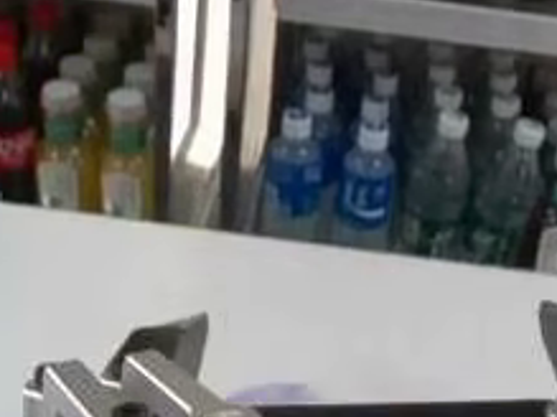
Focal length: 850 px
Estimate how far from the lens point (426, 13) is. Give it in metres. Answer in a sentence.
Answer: I'd estimate 0.789 meters.
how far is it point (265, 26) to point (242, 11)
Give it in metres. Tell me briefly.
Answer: Around 0.041 meters, point to point.
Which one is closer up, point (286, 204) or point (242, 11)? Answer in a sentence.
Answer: It looks like point (242, 11) is nearer.
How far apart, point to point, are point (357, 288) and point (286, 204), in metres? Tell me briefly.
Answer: Around 0.608 meters.
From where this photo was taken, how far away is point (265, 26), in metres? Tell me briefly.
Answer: Somewhere near 0.796 meters.
